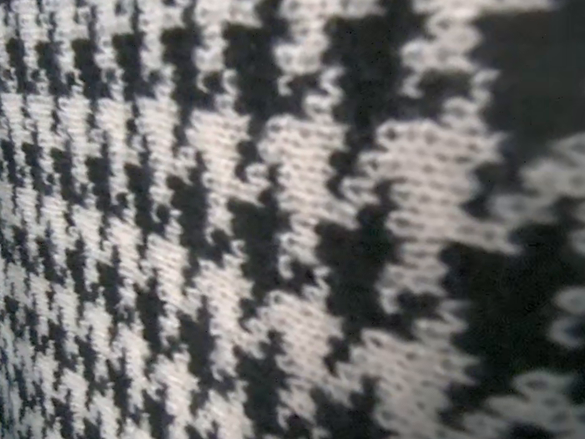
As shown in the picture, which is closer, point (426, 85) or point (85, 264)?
point (426, 85)

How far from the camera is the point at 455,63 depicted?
0.213 ft

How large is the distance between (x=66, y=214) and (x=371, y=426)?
109mm

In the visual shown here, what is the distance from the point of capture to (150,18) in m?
0.111

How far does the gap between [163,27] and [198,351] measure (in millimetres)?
60

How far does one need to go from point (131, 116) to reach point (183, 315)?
1.60 inches

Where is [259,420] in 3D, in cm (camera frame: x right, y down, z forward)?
(-0.6, 3.6, 10.4)

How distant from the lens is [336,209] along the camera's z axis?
0.081 m

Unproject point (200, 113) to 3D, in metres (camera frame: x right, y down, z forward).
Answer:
(-0.016, -0.017, 0.103)

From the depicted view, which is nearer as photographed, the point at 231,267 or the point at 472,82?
the point at 472,82

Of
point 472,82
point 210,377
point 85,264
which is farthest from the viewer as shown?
point 85,264

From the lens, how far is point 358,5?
74 millimetres

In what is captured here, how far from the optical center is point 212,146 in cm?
10.2

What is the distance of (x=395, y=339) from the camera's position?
7.6cm

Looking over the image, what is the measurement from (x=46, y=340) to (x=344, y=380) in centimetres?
13.6

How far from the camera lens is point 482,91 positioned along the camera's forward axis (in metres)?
0.063

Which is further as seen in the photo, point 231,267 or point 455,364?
point 231,267

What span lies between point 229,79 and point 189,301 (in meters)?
0.044

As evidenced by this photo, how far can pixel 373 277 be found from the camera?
78mm

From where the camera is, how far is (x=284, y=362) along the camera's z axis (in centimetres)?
9.6

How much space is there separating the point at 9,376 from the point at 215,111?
6.90 inches

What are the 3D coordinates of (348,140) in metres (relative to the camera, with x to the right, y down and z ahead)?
(0.008, -0.010, 0.078)

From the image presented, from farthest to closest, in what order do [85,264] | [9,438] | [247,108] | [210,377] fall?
[9,438] > [85,264] > [210,377] > [247,108]
